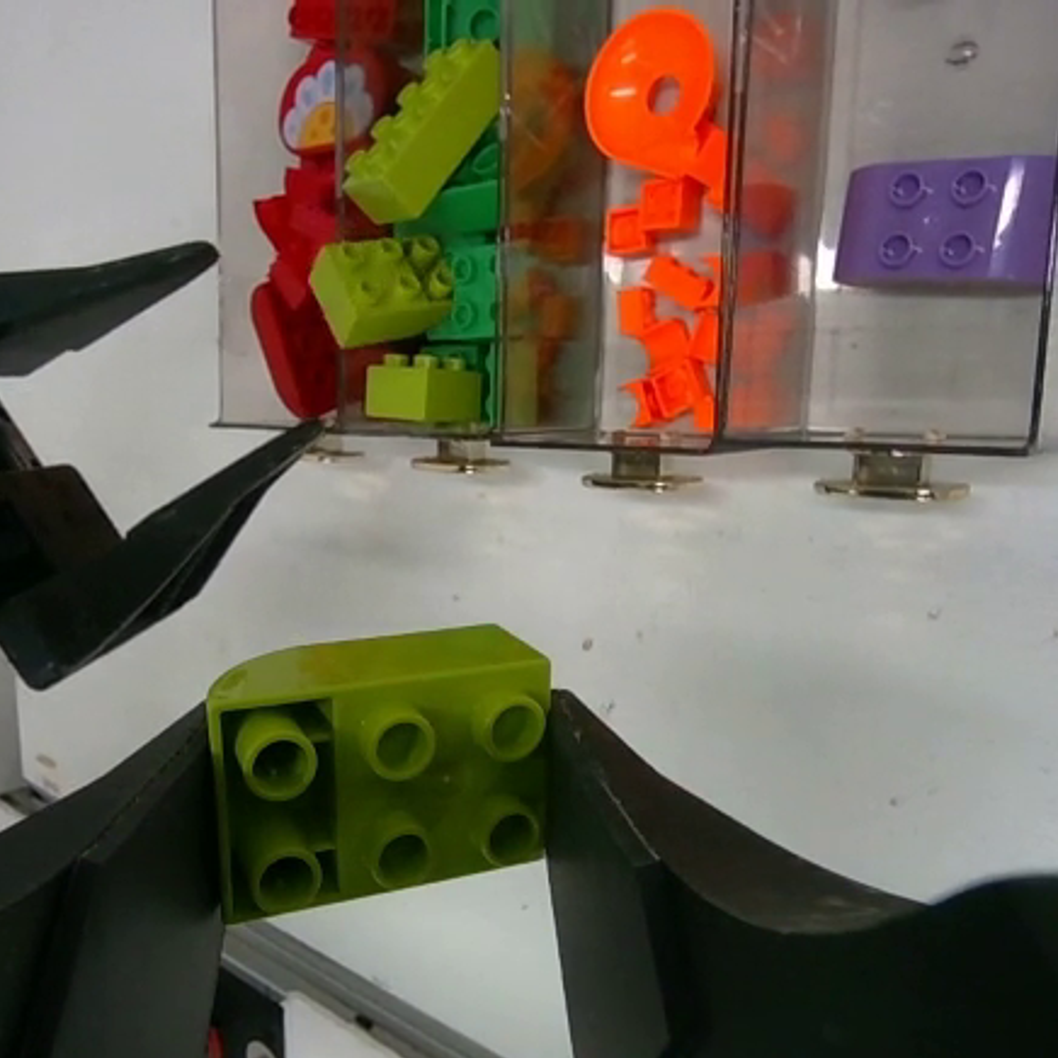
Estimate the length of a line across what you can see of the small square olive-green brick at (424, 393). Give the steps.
Real span ≈ 2.5 cm
Edge pixels: (424, 355), (424, 421)
Span in the image = 421 - 355 = 66 px
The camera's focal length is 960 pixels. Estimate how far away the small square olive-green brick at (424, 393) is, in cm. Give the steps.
Depth = focal length · real span / span in the image = 960 · 2.5 / 66 = 36.4 cm
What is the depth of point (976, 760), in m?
0.288
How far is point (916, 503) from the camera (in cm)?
29.1
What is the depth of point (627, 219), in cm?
33.4
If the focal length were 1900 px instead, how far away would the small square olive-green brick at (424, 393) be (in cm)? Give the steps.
Depth = focal length · real span / span in the image = 1900 · 2.5 / 66 = 72.0 cm
